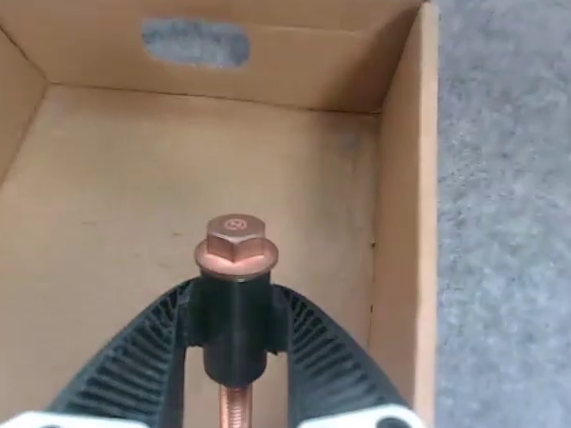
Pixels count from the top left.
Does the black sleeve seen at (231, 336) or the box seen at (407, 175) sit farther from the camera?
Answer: the box
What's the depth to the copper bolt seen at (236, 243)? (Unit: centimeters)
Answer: 10.1 cm
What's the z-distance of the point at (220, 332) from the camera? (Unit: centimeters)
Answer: 11.1 cm
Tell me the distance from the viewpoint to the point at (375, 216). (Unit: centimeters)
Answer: 18.7 cm
